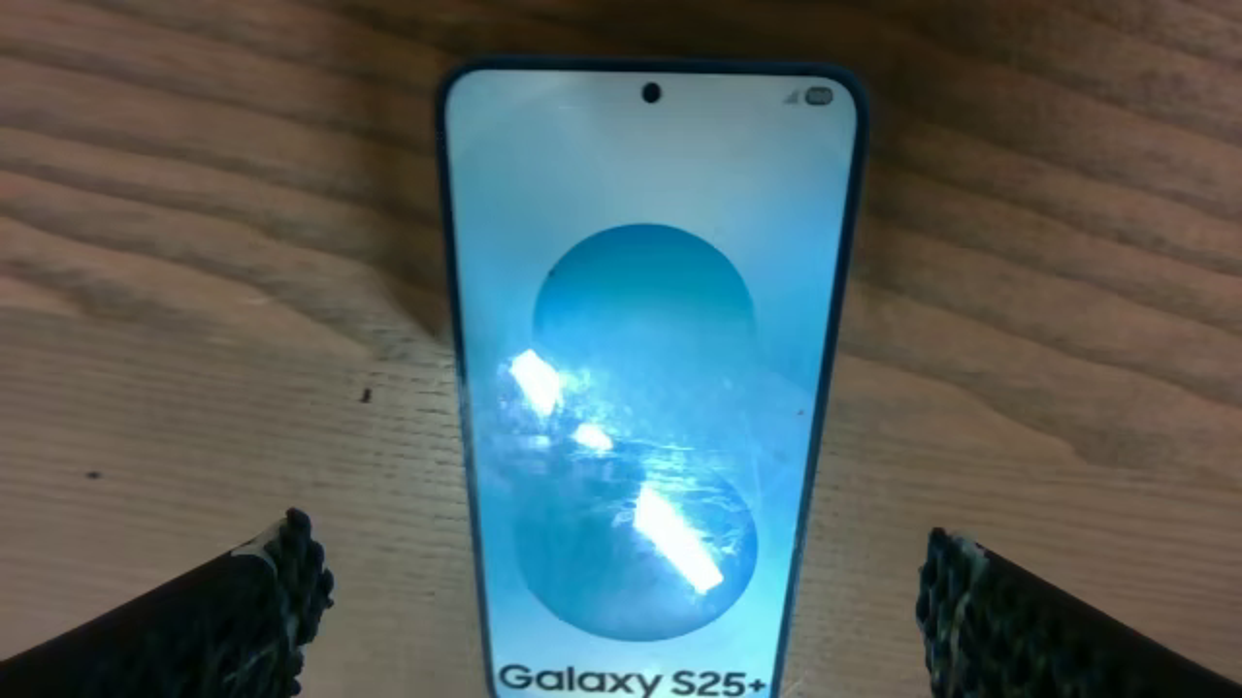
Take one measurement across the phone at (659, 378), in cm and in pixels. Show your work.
True size ≈ 7.4 cm
Edge pixels: (459, 376), (828, 381)
Apparent size = √((828 − 459)² + (381 − 376)²) = 369 px
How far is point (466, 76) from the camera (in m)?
0.105
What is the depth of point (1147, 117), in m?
0.115
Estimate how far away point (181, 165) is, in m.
0.119
